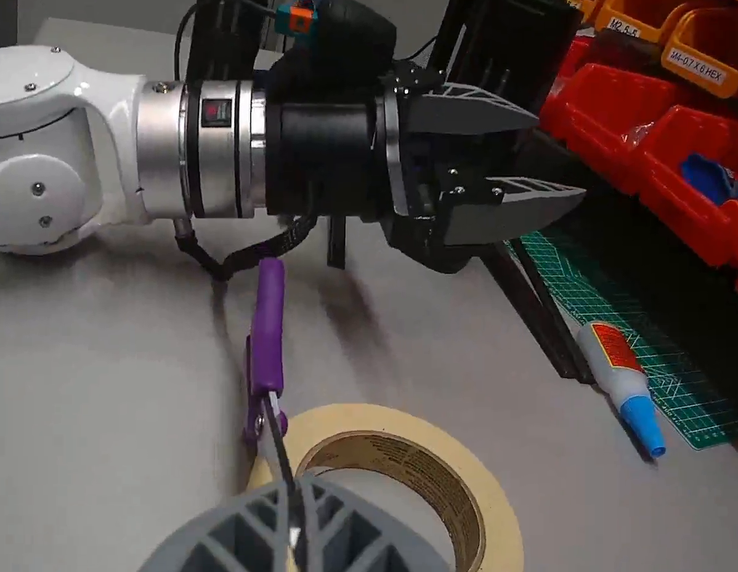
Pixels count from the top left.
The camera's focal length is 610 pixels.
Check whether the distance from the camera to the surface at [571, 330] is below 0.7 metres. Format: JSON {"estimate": true}
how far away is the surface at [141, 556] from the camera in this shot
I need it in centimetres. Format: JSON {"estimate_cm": 21.0}
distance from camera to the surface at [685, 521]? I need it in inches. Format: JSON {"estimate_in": 12.5}
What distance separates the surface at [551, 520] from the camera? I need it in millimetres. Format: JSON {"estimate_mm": 291}
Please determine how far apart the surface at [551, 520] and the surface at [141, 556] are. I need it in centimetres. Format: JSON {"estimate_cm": 19.4}
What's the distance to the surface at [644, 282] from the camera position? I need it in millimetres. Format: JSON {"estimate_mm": 553}
